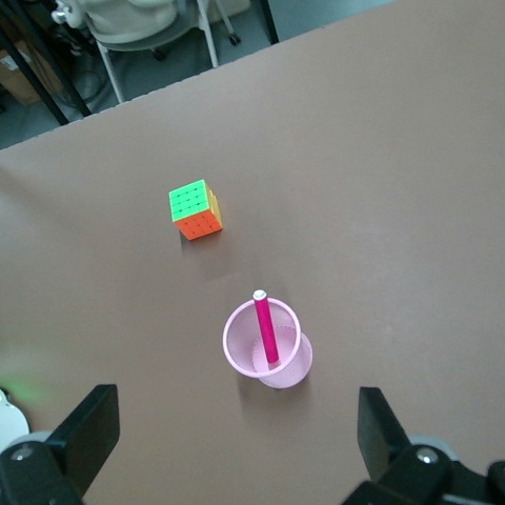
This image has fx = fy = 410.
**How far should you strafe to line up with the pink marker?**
right by 8 millimeters

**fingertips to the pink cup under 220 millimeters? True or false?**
false

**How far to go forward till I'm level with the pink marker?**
296 millimeters

